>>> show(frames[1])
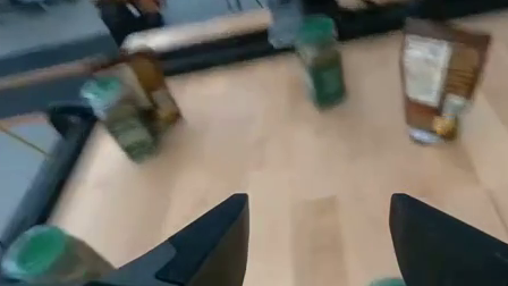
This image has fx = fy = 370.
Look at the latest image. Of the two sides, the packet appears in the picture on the right.
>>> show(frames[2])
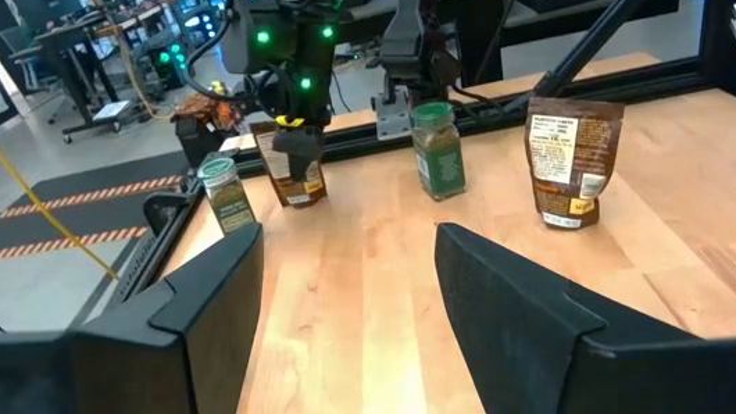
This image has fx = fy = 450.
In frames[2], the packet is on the right.
